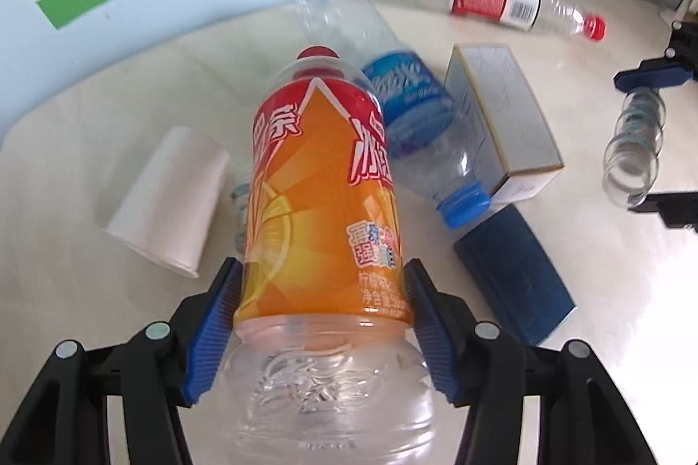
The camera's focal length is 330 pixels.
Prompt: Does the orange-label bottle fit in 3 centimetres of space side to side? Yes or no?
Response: No

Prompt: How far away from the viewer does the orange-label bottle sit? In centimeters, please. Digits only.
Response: 9.8

